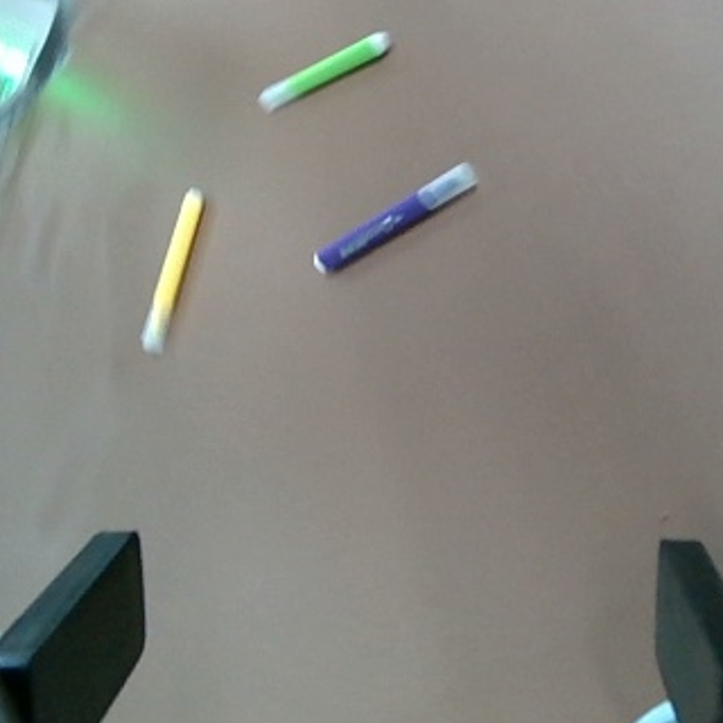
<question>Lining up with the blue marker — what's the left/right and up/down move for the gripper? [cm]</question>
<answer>right: 0.6 and up: 5.2</answer>
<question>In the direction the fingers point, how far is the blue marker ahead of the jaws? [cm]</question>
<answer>38.4</answer>
